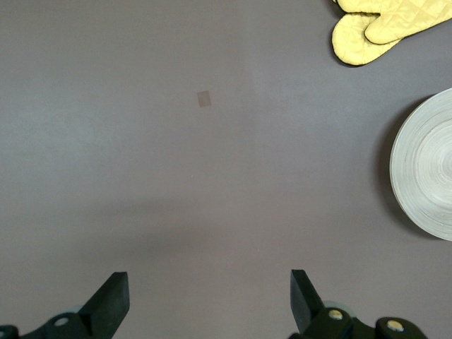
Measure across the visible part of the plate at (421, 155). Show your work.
Physical size ≈ 23.3 cm
Opposite edges: (420, 105), (420, 227)
Size in the image = 227 - 105 = 122 px
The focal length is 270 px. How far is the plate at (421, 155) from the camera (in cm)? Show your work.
Depth = focal length · physical size / size in the image = 270 · 23.3 / 122 = 51.6 cm
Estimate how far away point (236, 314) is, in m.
0.590
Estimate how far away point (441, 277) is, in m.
0.571
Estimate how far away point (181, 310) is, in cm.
59.2
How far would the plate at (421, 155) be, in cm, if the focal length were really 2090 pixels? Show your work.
Depth = focal length · physical size / size in the image = 2090 · 23.3 / 122 = 399.2 cm
